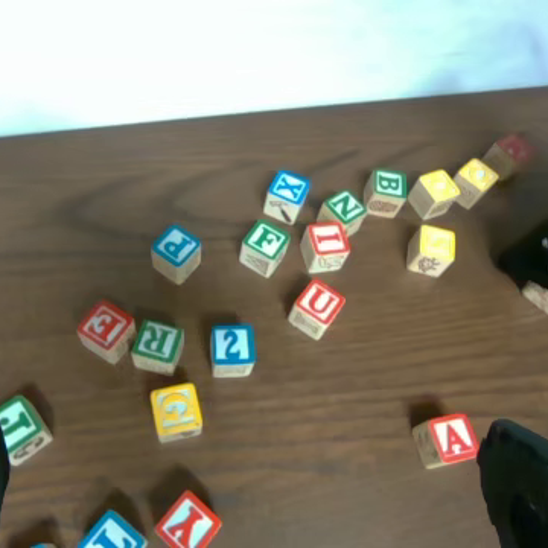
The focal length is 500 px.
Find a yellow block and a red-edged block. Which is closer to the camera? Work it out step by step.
Yellow block: pixel (437, 181), depth ≈ 44.8 cm
Red-edged block: pixel (105, 332), depth ≈ 35.0 cm
Comparison: 35.0 < 44.8
Closer to the camera: red-edged block
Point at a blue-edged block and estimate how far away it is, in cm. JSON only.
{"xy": [108, 527], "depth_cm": 29.2}
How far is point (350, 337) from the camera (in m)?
0.40
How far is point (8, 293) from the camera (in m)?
0.39
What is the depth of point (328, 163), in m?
0.49
